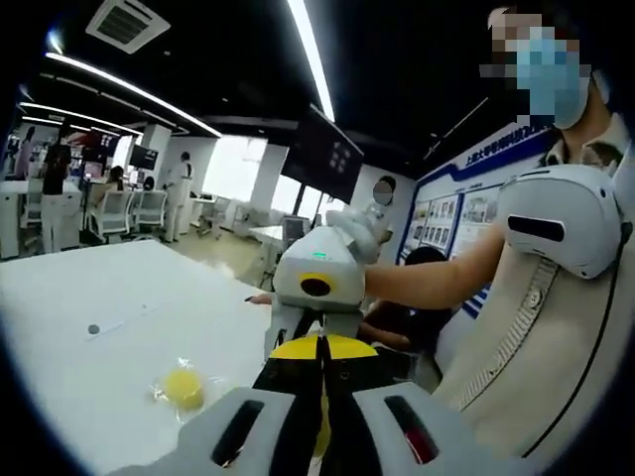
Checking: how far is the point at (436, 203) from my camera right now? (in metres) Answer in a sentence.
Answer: From the viewpoint of this photo, the point at (436, 203) is 3.022 m away.
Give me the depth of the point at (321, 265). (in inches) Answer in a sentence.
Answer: The z-distance from the camera to the point at (321, 265) is 5.9 in.
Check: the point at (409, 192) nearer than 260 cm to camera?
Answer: no
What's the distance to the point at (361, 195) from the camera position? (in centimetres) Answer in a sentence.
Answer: The point at (361, 195) has a depth from the camera of 473.2 cm.
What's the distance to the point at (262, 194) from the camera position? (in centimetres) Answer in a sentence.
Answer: Measured from the camera, the point at (262, 194) is 508.1 cm away.
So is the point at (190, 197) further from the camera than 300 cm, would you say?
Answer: yes
